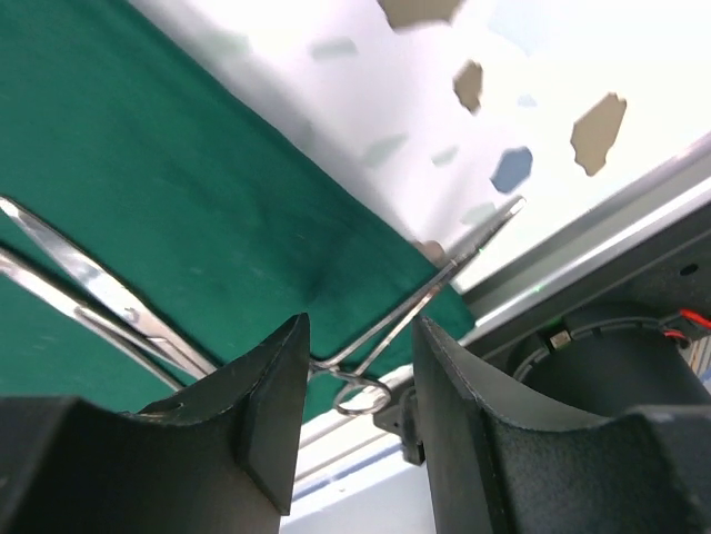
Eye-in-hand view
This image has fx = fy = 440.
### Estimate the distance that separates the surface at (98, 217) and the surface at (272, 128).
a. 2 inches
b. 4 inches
a

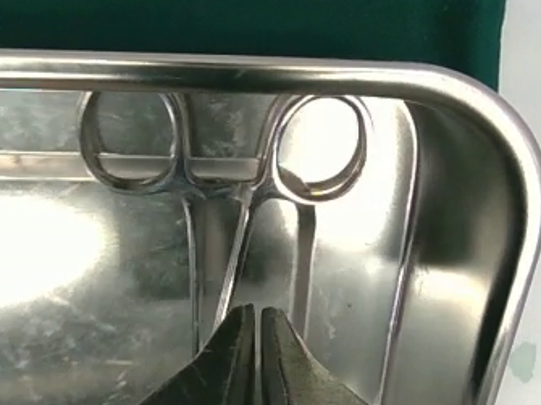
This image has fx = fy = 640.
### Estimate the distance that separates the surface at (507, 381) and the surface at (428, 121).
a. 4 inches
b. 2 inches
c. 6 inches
a

